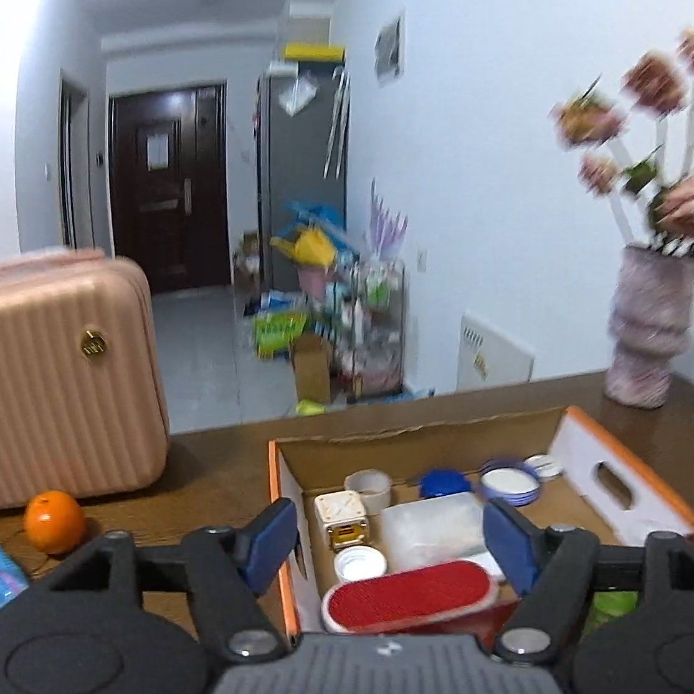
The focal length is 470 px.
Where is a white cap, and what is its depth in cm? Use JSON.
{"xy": [360, 564], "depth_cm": 36.6}
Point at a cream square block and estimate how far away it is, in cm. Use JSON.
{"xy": [341, 516], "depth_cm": 39.4}
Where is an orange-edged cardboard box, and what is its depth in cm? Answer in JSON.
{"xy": [625, 481], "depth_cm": 41.0}
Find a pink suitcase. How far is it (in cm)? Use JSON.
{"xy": [33, 375], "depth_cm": 34.6}
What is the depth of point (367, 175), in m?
2.46
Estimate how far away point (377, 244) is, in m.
2.41
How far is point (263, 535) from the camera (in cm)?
10.5
